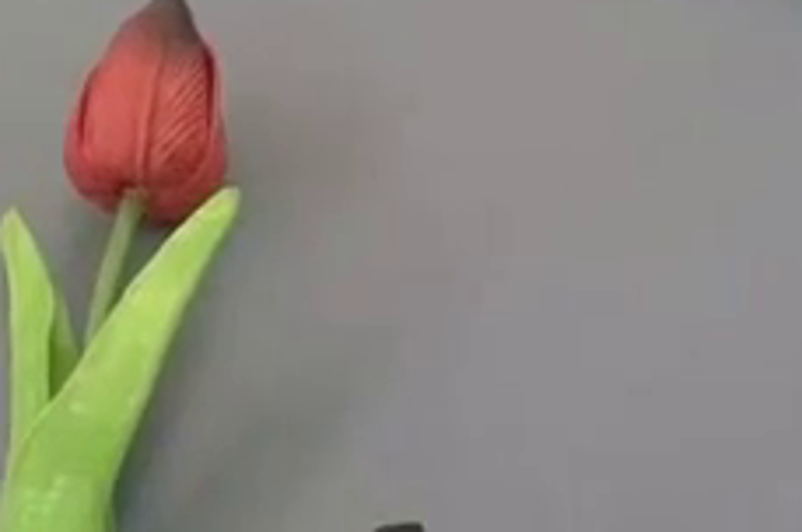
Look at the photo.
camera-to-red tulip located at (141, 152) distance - 9.2 in
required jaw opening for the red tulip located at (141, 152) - 1.1 in
